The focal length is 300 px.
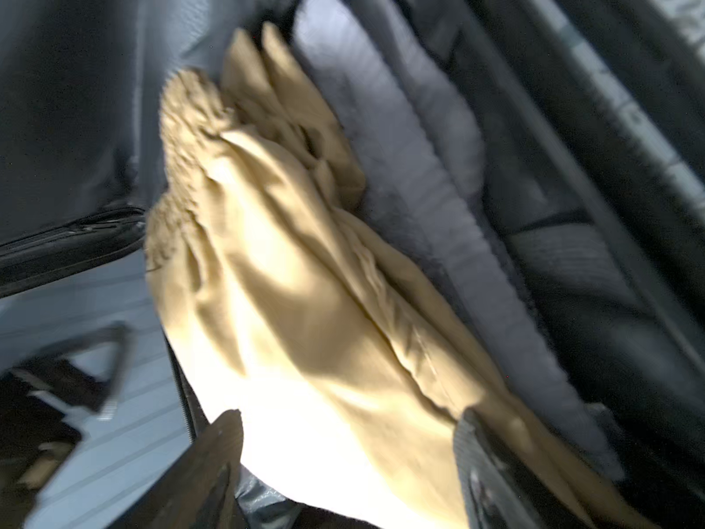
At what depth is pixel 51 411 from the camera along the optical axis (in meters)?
0.204

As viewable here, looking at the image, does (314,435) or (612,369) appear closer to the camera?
(612,369)

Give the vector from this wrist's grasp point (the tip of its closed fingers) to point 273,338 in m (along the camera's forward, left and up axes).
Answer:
(0.008, 0.025, 0.024)

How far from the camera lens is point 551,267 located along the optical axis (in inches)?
3.72

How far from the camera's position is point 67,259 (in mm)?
289

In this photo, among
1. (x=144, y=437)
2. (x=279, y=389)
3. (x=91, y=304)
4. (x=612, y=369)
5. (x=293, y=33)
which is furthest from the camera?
(x=144, y=437)

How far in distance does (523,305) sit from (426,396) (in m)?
0.042

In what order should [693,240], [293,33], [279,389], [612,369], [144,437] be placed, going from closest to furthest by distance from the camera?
[693,240] → [612,369] → [279,389] → [293,33] → [144,437]

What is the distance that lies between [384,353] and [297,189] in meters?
0.057

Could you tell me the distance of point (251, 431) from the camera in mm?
143

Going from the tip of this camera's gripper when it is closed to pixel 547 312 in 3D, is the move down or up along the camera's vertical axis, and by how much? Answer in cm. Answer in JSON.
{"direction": "up", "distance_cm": 3.3}

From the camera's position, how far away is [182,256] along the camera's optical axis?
0.142m

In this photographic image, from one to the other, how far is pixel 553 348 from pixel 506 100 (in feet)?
0.253

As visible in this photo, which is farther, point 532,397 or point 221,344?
point 221,344

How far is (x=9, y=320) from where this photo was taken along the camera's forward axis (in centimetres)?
50.3

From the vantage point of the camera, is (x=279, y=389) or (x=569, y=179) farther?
(x=279, y=389)

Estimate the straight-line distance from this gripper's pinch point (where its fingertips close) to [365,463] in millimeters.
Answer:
17

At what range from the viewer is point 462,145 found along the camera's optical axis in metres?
0.096

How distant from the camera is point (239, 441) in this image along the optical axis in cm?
9.1

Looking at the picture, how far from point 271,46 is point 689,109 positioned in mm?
145

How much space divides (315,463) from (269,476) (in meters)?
0.053

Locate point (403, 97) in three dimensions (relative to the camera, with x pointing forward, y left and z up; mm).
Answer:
(108, -19, 57)

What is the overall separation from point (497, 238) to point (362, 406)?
2.84 inches

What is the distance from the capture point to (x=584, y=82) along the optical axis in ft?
0.243

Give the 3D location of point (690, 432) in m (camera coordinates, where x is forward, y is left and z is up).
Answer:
(0.077, -0.086, -0.040)

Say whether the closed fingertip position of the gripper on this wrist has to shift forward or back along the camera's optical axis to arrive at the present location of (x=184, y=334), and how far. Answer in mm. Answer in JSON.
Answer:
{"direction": "forward", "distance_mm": 50}

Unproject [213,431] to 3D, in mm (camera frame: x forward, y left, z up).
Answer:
(81, 38, -42)
